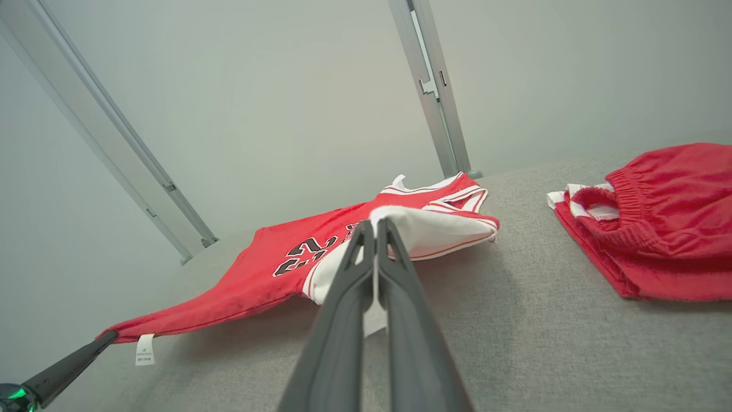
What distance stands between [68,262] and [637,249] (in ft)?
3.748

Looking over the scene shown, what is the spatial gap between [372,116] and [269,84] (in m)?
0.290

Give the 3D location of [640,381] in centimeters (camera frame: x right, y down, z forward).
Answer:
(15.7, 10.1, 15.0)

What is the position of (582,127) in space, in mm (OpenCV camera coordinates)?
(473, -166, 599)

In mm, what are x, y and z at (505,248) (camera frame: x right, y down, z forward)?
(136, 42, 272)

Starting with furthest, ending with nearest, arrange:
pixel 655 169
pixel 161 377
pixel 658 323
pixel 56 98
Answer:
pixel 56 98 > pixel 161 377 > pixel 655 169 > pixel 658 323

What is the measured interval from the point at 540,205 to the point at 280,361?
0.314 metres

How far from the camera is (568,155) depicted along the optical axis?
0.633 meters

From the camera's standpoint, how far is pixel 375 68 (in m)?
0.653

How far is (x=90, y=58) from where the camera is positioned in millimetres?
840

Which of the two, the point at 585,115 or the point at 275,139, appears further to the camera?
the point at 275,139

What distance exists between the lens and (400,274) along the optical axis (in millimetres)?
77

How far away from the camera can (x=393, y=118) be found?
2.300ft

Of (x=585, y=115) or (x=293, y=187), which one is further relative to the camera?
(x=293, y=187)

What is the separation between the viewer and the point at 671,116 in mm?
539

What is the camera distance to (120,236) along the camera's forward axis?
34.11 inches

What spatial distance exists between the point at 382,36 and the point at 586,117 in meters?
0.472

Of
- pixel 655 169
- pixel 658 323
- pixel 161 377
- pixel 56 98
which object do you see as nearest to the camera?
pixel 658 323

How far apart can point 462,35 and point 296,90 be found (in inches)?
16.27

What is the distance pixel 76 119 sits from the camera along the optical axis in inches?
32.18

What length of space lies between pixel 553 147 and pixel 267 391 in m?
0.714

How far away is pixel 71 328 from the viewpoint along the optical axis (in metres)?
0.707

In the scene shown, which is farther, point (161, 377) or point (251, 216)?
point (251, 216)
